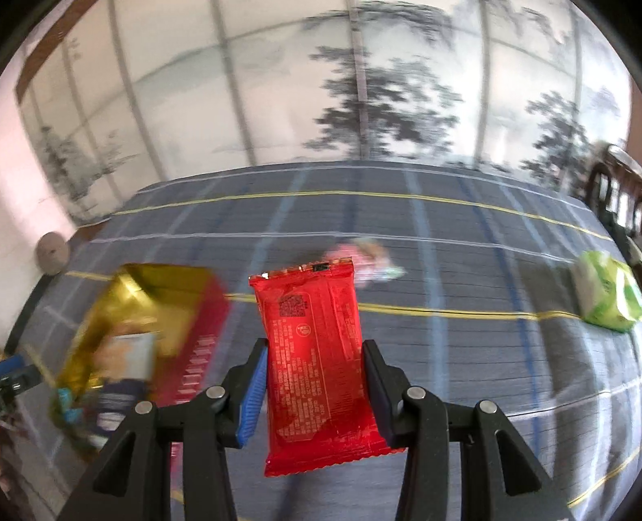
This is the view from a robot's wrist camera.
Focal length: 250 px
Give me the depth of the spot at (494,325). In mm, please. 201
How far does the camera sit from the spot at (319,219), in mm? 350
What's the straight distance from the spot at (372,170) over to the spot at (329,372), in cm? 42.9
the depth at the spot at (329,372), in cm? 10.3
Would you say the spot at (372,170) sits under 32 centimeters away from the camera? no
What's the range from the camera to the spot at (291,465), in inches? 3.1
